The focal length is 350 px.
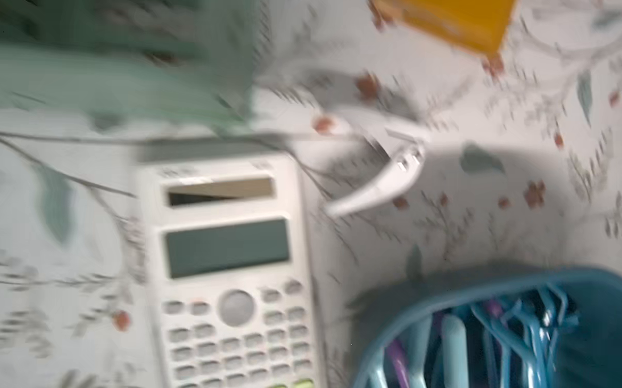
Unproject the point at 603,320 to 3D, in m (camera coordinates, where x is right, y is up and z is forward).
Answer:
(0.166, -0.067, 0.168)

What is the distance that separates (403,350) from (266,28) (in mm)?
176

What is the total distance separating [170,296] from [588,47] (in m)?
0.280

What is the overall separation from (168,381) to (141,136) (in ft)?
0.377

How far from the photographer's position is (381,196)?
0.579 ft

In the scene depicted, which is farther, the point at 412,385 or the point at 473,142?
the point at 473,142

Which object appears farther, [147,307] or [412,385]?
[147,307]

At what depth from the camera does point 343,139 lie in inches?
7.74

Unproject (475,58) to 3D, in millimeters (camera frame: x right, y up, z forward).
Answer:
(98, 76, 198)

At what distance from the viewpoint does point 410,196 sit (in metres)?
0.200

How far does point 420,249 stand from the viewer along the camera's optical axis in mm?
201

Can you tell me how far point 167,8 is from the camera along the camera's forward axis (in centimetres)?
19.0

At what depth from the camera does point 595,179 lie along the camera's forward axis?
20.4cm

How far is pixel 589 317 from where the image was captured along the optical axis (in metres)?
0.177

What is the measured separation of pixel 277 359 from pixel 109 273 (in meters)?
0.094

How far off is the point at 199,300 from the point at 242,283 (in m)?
0.022

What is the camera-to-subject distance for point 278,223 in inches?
7.22

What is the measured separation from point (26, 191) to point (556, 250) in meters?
0.297

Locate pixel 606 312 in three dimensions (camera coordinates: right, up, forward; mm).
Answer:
(166, -62, 165)

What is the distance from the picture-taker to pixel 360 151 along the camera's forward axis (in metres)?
0.197

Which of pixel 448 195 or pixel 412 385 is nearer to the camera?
pixel 412 385
